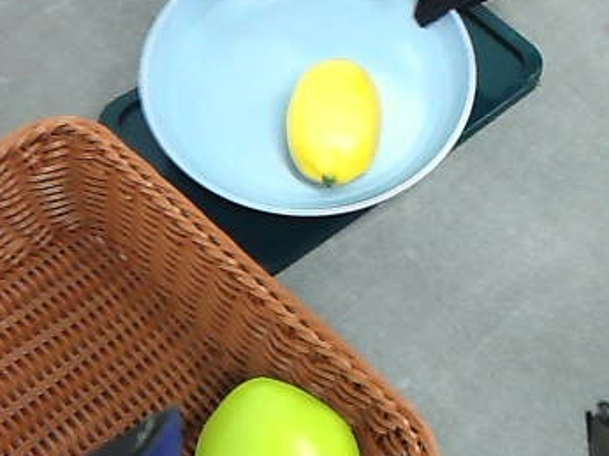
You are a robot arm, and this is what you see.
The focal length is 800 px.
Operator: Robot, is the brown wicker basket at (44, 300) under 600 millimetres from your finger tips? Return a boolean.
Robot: True
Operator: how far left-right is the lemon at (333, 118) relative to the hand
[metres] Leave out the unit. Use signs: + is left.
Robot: 0.032
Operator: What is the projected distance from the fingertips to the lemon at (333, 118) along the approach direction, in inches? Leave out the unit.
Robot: 14.1
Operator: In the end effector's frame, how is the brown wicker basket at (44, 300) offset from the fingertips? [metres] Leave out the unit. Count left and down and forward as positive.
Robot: 0.190, 0.099, 0.296
